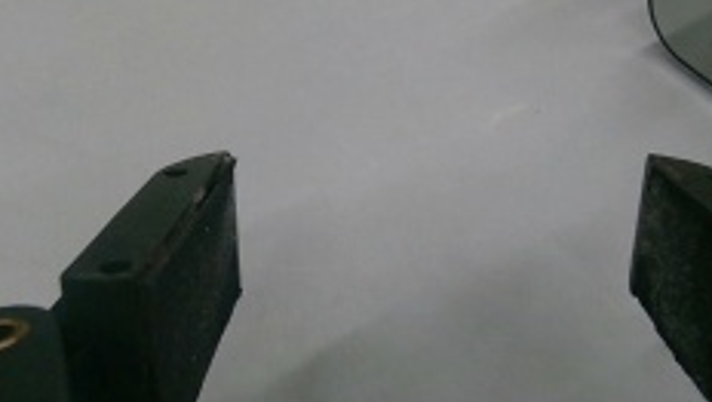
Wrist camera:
Input: I need to know which is nearer the camera, the surface at 4,161 or the surface at 575,262.
Output: The surface at 575,262 is closer to the camera.
Input: I'd like the distance from the camera to the surface at 16,204.
Output: It's about 0.148 metres away.
Input: In terms of distance from the camera, does the surface at 501,286 exceed the surface at 72,154?
Output: No.
Input: Report the depth value at the surface at 394,262.
Output: 0.132 metres, roughly.
Input: In this picture, how far from the camera is the surface at 455,259?
Output: Depth: 0.131 metres.
Input: how far is the surface at 72,154 from the surface at 501,286 in real life
Output: I get 0.101 metres.
Input: For the log: distance between the surface at 575,262 and the surface at 4,161?
Output: About 0.128 metres apart.
